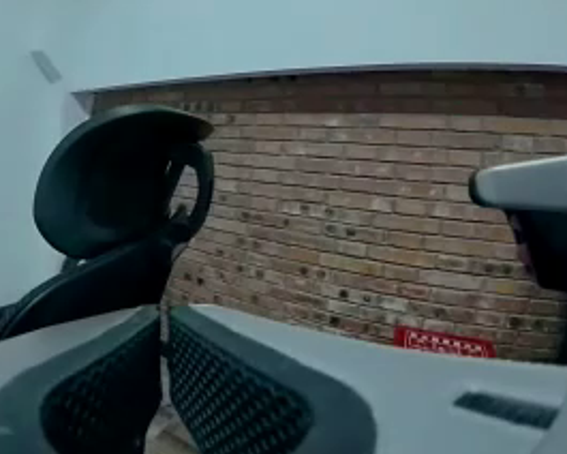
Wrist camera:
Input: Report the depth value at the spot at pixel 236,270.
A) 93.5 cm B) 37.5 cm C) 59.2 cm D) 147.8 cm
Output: D) 147.8 cm
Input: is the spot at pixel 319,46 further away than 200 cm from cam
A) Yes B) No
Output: B) No
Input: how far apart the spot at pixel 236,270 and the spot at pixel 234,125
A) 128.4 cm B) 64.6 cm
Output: B) 64.6 cm
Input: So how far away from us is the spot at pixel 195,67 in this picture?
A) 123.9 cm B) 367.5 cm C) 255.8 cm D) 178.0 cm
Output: A) 123.9 cm
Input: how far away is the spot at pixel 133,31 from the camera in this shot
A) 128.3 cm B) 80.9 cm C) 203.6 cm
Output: A) 128.3 cm
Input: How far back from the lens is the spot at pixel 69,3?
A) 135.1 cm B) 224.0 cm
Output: A) 135.1 cm
